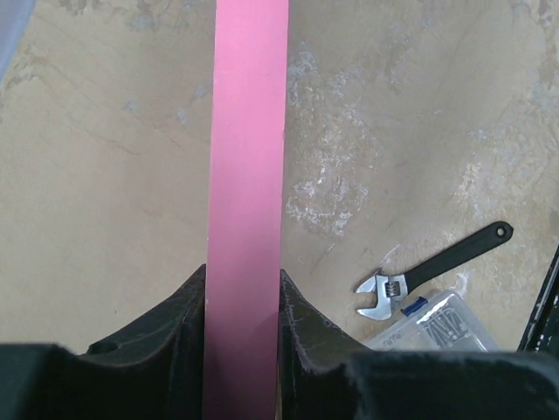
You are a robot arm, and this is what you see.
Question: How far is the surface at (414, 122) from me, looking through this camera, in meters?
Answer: 0.438m

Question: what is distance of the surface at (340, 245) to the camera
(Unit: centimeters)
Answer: 43.1cm

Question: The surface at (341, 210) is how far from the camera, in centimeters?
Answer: 43.4cm

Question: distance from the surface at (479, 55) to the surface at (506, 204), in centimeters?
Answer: 17.4cm

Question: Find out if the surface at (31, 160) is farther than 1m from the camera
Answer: no

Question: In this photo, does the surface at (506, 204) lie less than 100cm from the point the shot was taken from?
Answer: yes

